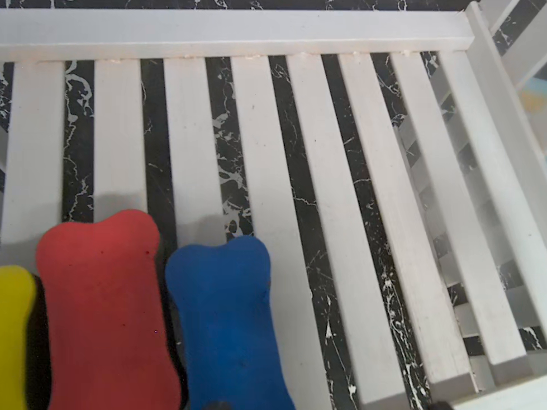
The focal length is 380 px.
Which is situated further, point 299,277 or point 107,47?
point 107,47

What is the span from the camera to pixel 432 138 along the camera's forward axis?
0.19 meters

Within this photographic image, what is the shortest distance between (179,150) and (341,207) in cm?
7.5

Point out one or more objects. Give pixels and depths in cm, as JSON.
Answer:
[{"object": "shelf", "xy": [185, 34], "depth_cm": 18.8}]

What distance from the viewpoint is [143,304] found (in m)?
0.13

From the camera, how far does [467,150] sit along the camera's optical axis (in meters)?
0.20

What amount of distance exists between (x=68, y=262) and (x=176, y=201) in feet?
0.14

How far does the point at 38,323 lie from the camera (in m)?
0.13

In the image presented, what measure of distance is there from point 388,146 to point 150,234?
115mm

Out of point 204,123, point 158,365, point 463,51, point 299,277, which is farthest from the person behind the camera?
point 463,51

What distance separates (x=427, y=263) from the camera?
15.9 cm

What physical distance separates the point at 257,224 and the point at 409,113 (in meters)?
0.10

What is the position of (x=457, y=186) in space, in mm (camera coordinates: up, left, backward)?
(9, -93, -177)

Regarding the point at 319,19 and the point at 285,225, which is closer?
the point at 285,225

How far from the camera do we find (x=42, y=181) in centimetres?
16.2

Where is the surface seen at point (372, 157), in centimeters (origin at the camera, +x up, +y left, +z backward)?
(2.2, -4.9, -18.0)

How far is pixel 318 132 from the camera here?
0.18 metres

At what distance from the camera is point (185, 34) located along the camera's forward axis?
188 mm
